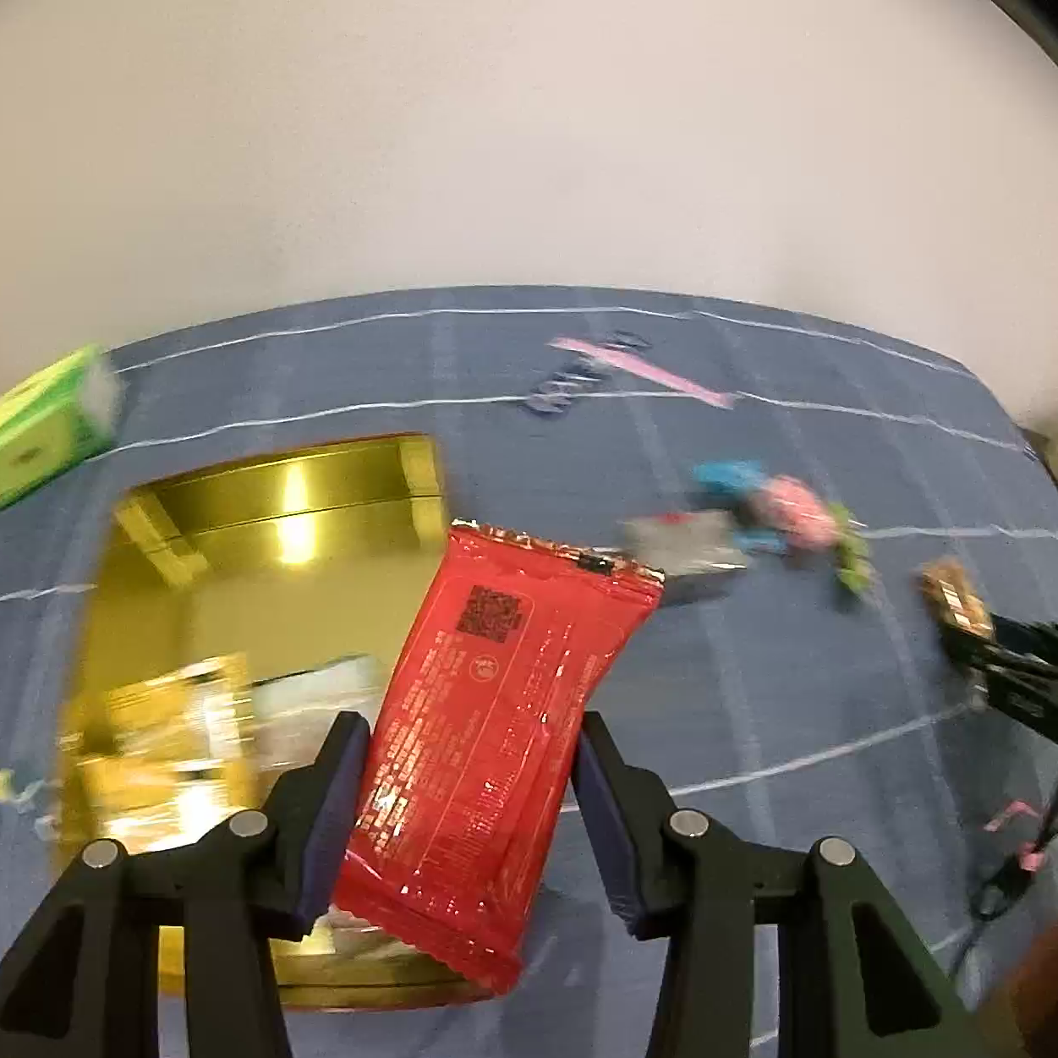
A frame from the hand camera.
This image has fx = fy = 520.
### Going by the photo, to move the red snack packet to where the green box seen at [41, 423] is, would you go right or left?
left

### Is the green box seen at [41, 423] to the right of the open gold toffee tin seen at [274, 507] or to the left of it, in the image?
left

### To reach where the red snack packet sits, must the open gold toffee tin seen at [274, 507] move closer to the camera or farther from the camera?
closer

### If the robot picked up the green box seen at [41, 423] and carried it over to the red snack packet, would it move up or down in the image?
down

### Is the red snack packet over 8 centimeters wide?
nope

